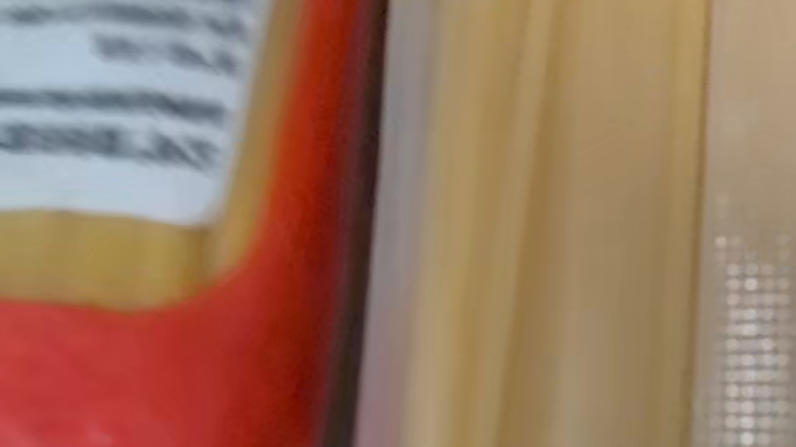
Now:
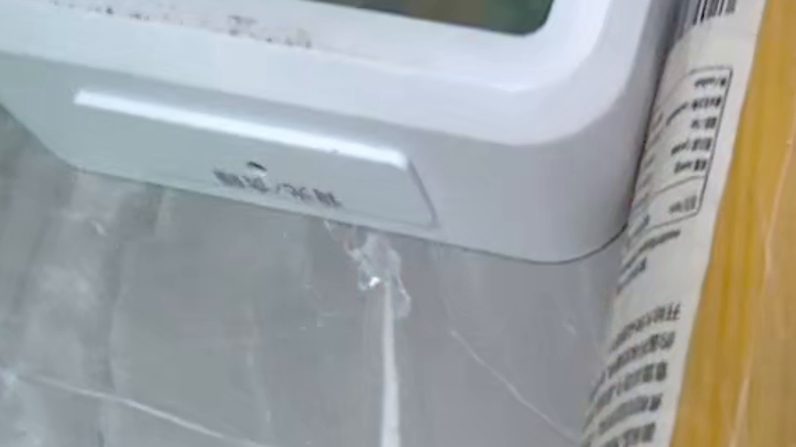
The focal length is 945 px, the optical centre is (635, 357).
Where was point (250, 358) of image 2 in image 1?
out of view
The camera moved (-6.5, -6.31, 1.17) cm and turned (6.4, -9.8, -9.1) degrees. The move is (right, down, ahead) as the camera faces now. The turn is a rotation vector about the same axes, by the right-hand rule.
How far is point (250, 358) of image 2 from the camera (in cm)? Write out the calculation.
Same point in image 1: out of view, so can't triangulate
Depth by eye ≈ 18.1 cm
